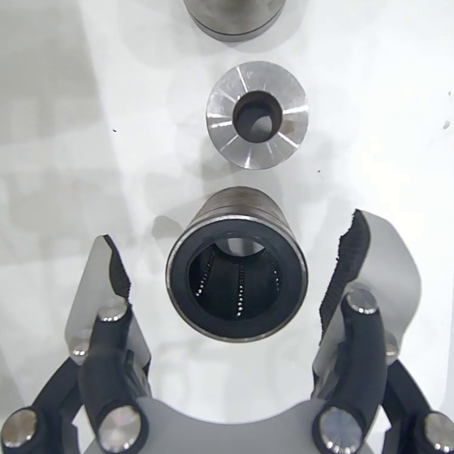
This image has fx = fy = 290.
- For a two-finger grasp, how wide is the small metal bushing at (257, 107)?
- Best guess: 0.037 m.
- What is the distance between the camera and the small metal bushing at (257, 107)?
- I'd say 0.107 m.
